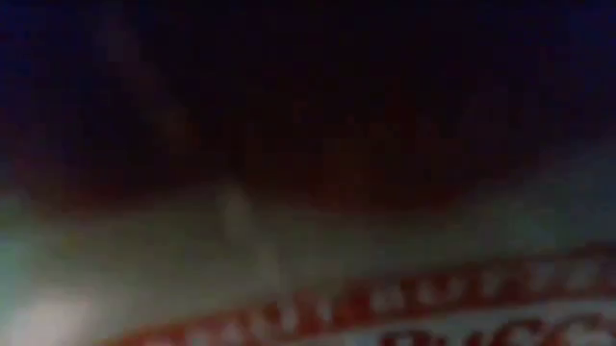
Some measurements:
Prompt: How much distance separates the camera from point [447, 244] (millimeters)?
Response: Depth: 56 mm.

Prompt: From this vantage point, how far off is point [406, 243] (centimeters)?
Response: It's 5.6 cm away.

